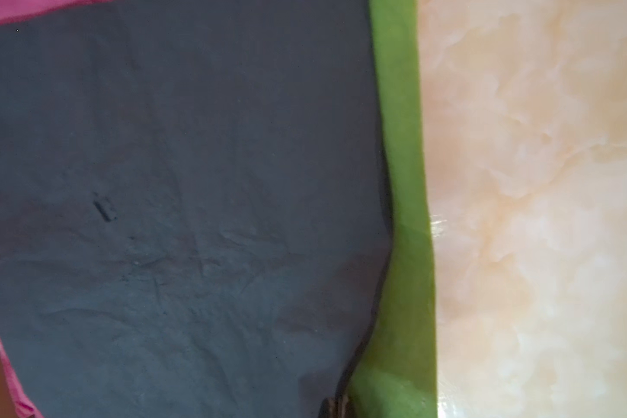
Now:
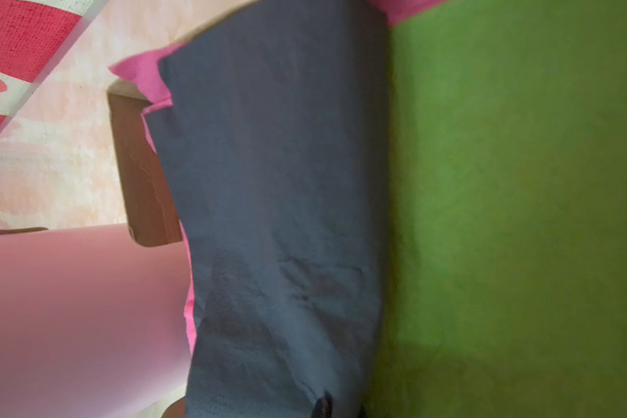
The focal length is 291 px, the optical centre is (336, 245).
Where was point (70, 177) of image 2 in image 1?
out of view
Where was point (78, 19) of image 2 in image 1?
out of view
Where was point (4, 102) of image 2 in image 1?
out of view
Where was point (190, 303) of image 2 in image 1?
out of view
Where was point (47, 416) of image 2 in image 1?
out of view
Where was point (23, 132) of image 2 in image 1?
out of view
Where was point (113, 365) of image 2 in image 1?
out of view
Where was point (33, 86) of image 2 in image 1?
out of view
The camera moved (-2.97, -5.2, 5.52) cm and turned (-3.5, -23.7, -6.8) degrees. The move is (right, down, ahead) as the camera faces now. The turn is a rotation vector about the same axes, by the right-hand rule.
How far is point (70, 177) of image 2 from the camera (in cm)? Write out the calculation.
Match in image 1: out of view, so can't triangulate
Depth by eye ≈ 31.0 cm
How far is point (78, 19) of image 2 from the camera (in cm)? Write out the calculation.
Match in image 1: out of view, so can't triangulate
Depth by eye ≈ 29.0 cm
